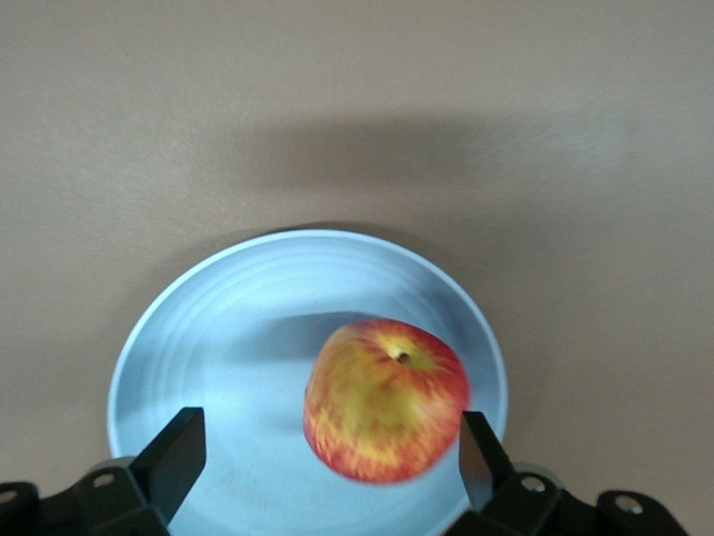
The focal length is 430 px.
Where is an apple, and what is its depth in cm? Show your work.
Position in the image: (385, 398)
Opposite edges: (357, 480), (412, 326)
Size in the image = sqrt((412 - 357)^2 + (480 - 326)^2) = 164 px
True size ≈ 6.6 cm
Distance from the camera = focal length * true size / size in the image = 430 * 6.6 / 164 = 17.3 cm
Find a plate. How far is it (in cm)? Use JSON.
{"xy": [201, 336], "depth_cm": 21.2}
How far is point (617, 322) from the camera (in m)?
0.25
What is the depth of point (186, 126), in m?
0.20
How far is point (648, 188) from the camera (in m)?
0.23
